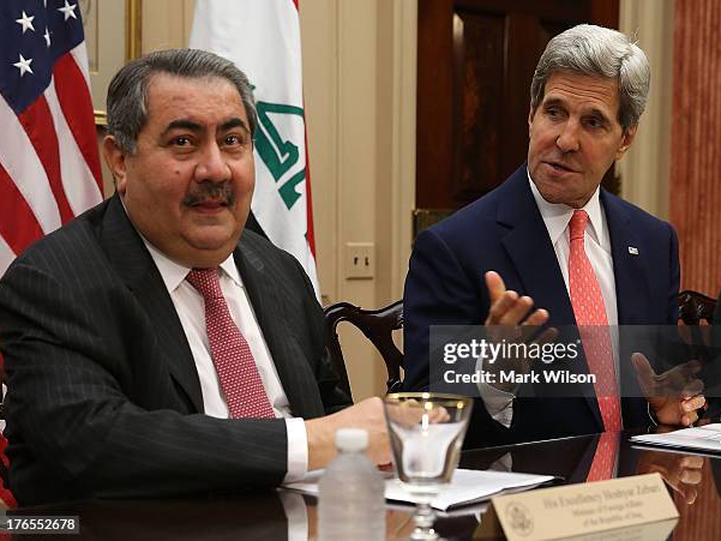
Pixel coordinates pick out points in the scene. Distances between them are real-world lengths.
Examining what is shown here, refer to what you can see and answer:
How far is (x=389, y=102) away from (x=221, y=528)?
312cm

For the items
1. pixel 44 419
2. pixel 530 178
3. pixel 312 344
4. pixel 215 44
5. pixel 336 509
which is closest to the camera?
pixel 336 509

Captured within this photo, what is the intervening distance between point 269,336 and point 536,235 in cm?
80

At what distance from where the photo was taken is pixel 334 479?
1.11 m

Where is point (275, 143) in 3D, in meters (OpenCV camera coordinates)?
(-0.27, -0.41, 3.41)

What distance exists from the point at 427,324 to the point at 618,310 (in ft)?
1.56

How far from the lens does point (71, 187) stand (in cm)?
302

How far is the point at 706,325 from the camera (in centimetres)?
319

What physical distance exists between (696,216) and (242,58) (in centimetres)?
253

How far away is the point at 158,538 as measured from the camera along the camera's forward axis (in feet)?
4.14

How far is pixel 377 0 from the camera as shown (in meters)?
4.28

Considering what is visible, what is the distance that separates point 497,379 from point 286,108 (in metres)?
1.57

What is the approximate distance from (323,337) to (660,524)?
930 millimetres

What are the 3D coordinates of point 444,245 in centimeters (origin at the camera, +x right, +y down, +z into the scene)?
(19, -6, 243)

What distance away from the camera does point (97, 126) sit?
3.39 meters

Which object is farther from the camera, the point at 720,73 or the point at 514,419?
the point at 720,73

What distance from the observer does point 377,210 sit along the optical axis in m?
4.31

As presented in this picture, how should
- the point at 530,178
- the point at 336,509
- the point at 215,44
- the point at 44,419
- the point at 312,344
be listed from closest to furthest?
the point at 336,509 → the point at 44,419 → the point at 312,344 → the point at 530,178 → the point at 215,44

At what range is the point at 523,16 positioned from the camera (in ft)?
15.8

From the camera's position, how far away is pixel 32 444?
5.21ft

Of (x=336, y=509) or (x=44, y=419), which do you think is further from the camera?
(x=44, y=419)

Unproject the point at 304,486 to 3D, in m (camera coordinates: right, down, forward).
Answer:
(-0.08, 0.32, 1.55)
